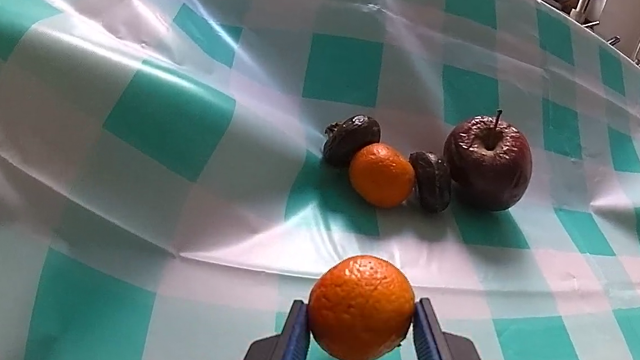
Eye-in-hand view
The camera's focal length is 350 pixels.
### A robot ignoring depth compares the image sizes of the orange tangerine seen at (x=360, y=308) and the wrinkled dark-red apple seen at (x=487, y=165). Would it overestimate or underestimate the true size of the wrinkled dark-red apple seen at (x=487, y=165) relative to the orange tangerine seen at (x=360, y=308)?
underestimate

### Knock the orange tangerine seen at (x=360, y=308) into the wrinkled dark-red apple seen at (x=487, y=165): which way does the wrinkled dark-red apple seen at (x=487, y=165) go on camera, right or left?
right

### If y grows downward from the top of the photo, does the dark shrivelled fruit seen at (x=352, y=132) have a bigger y than the orange tangerine seen at (x=360, y=308)?
no

### Measuring in pixels up from the bottom edge of the photo, is the dark shrivelled fruit seen at (x=352, y=132) at a greater height than the orange tangerine seen at (x=360, y=308)?
yes

### If the camera's view of one object were obstructed by the other after lining them up, which would be doing the obstructing, the orange tangerine seen at (x=360, y=308) or the wrinkled dark-red apple seen at (x=487, y=165)?
the orange tangerine

### If the photo is rotated 180 degrees, on which side of the wrinkled dark-red apple seen at (x=487, y=165) does the orange tangerine seen at (x=360, y=308) appear, left or right?
right

